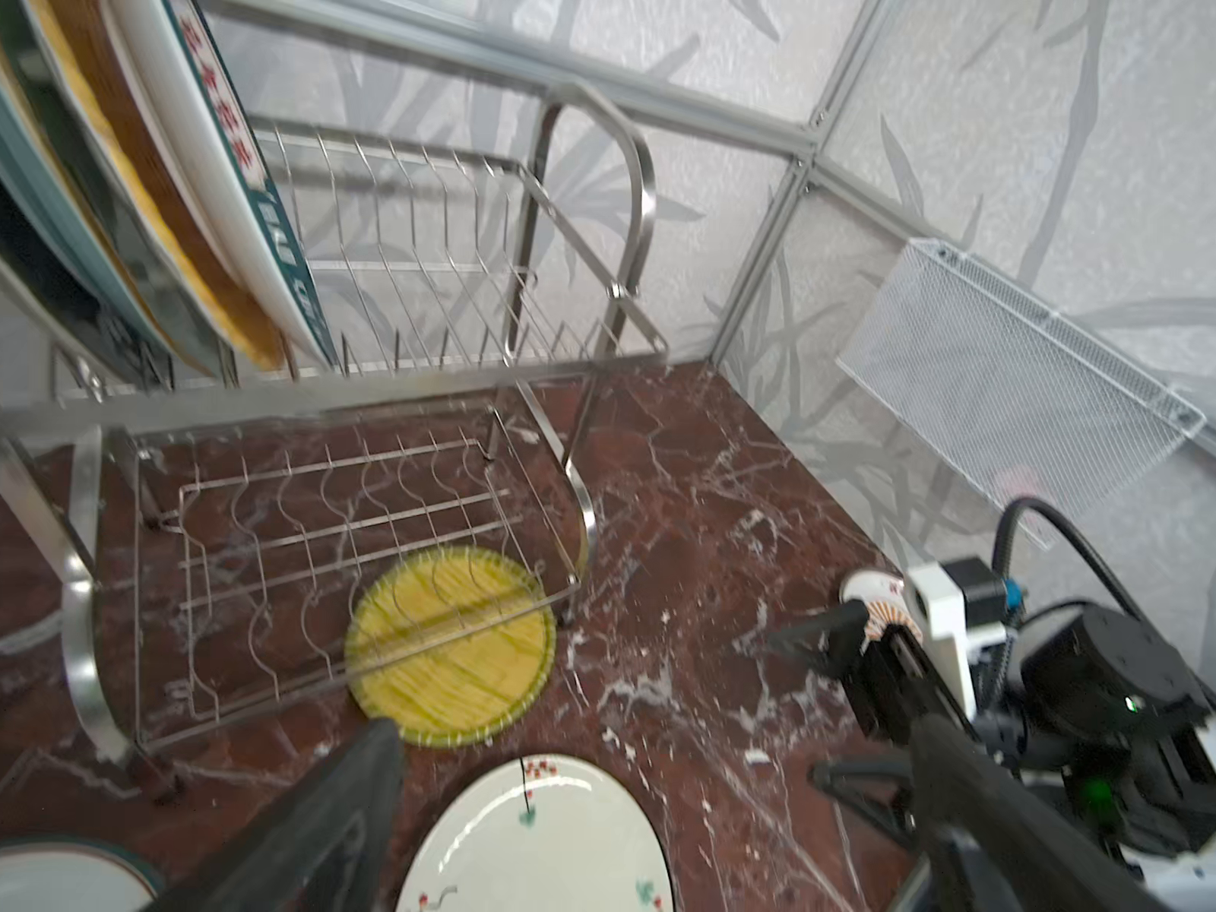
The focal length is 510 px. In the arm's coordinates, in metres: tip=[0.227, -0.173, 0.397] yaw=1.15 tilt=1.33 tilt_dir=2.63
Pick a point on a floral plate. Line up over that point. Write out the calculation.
Floral plate: at (539, 837)
Going straight down, the gripper lands: below the picture
Error right in the picture ≈ 0.045 m
Error up in the picture ≈ 0.080 m
Picture right, in the arm's axes = (cos(yaw), sin(yaw)) = (cos(1.15), sin(1.15)) = (0.408, 0.913)
Picture up, in the arm's axes = (-sin(yaw), cos(yaw)) = (-0.913, 0.408)
Move = error right × picture right + error up × picture up = 0.045 × (0.408, 0.913) + 0.080 × (-0.913, 0.408) = (-0.055, 0.074) m
Target = tip + move = (0.227, -0.173) + (-0.055, 0.074) = (0.172, -0.099) m
Distance to move = √((-0.055)² + 0.074²) = 0.092 m
Already lined up (within 0.02 m)? 0.092 ≥ 0.02, so no
